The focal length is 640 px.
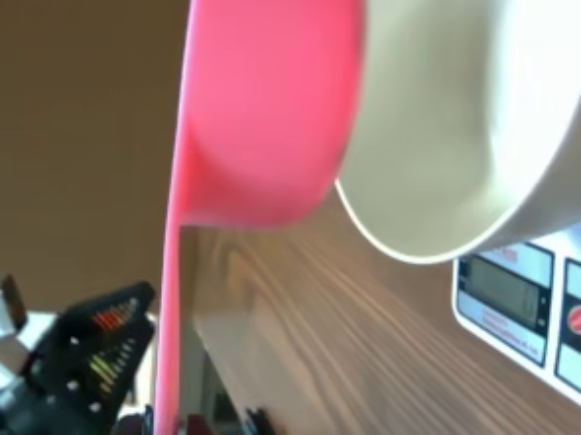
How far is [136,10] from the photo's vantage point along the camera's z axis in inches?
37.19

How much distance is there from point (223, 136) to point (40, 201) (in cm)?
92.7

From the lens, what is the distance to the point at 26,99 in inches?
35.93

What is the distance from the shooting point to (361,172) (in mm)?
310

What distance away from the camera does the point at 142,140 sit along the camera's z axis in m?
0.999

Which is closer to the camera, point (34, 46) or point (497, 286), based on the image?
point (497, 286)

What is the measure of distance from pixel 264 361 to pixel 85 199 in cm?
42.9

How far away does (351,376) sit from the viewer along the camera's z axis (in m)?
0.528

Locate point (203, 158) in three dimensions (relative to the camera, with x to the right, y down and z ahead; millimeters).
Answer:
(-16, -11, 115)

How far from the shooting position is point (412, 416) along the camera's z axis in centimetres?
44.3

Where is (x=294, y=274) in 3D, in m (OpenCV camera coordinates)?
(0.001, 0.057, 0.658)

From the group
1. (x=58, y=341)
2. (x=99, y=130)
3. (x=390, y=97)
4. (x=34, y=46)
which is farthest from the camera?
(x=99, y=130)

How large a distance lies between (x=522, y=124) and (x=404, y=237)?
75 mm

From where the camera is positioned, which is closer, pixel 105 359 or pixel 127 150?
pixel 105 359

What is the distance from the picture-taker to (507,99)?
0.305 m

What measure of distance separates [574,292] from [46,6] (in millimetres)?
840

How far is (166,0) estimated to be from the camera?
95.8 cm

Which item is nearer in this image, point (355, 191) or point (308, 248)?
point (355, 191)

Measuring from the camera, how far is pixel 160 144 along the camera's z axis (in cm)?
101.2

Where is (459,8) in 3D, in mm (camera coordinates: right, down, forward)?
(76, -96, 312)

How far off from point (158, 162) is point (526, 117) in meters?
0.791

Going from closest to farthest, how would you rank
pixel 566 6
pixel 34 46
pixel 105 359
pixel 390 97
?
pixel 566 6 < pixel 390 97 < pixel 105 359 < pixel 34 46

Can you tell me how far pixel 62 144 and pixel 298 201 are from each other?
907 mm
